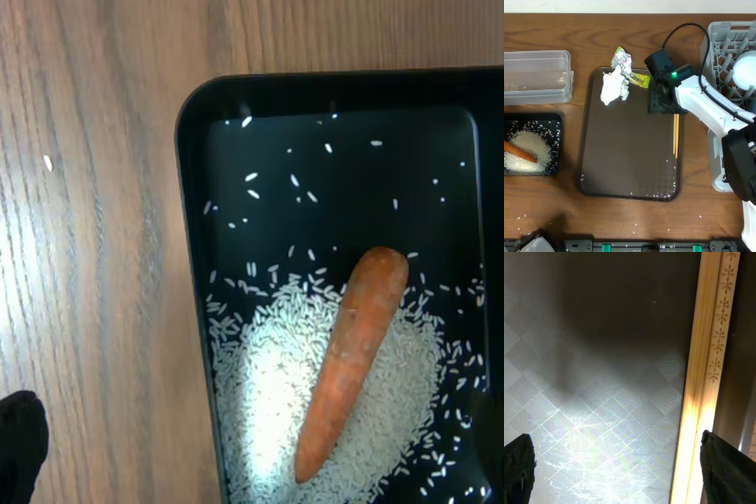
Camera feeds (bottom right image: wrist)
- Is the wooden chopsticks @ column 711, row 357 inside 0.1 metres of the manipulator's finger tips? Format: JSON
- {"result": true}
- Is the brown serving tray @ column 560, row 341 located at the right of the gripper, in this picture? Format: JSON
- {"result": false}
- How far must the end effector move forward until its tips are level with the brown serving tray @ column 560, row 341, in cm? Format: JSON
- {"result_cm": 4.1}
